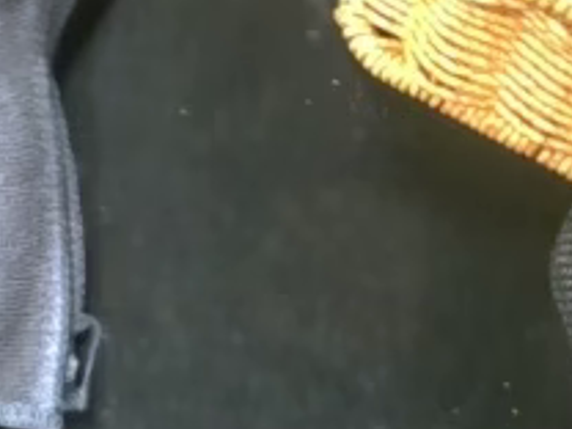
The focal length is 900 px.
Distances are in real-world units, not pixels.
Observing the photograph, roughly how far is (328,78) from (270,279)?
0.061 meters

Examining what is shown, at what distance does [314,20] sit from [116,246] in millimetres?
87

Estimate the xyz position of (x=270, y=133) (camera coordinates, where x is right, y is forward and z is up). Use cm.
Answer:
(-0.5, 25.2, 2.2)

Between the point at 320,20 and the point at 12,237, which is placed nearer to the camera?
the point at 12,237

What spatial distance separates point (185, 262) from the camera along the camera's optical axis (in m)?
0.240

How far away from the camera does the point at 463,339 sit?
230mm

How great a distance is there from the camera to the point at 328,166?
248 millimetres

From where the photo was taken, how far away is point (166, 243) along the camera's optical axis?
24.2 cm

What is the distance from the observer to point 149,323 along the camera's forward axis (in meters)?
0.234

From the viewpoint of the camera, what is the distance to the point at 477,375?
227 millimetres

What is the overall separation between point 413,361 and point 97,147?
10.5 centimetres

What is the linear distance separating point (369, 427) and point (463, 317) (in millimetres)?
37

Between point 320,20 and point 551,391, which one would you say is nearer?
point 551,391

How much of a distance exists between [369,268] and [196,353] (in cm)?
5.0

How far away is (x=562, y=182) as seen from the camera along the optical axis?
0.244 m

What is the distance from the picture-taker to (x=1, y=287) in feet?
0.716

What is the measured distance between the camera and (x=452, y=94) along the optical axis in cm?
24.3

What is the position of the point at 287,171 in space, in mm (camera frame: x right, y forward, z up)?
(-1, 248, 11)

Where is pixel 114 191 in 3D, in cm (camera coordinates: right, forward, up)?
(-4.9, 24.8, 0.6)
